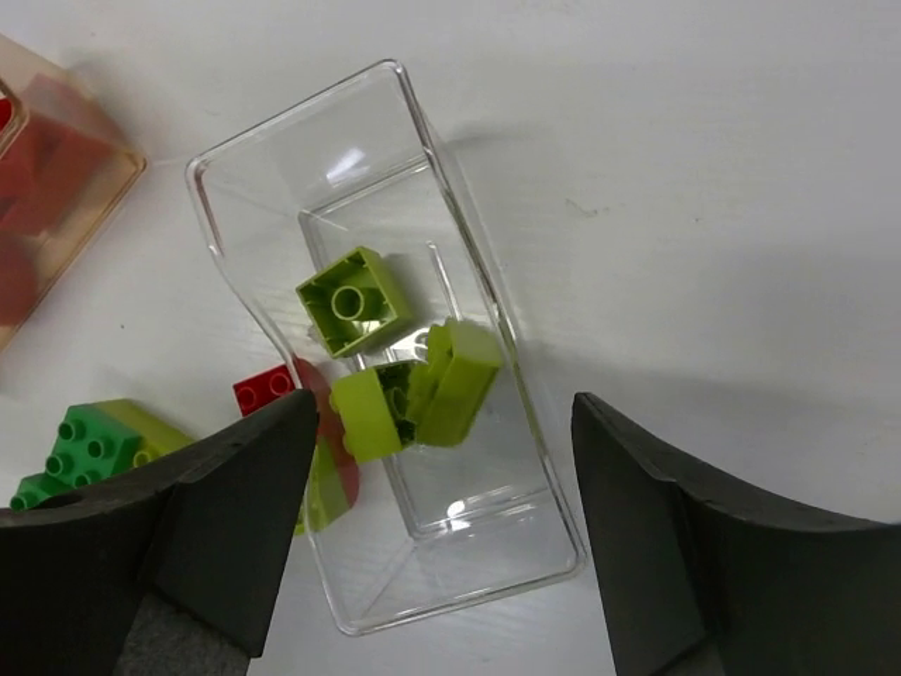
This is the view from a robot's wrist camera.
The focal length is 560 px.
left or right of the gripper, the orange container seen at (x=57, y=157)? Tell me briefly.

Left.

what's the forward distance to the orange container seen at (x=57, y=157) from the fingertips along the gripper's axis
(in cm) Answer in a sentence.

I'd say 11.7 cm.

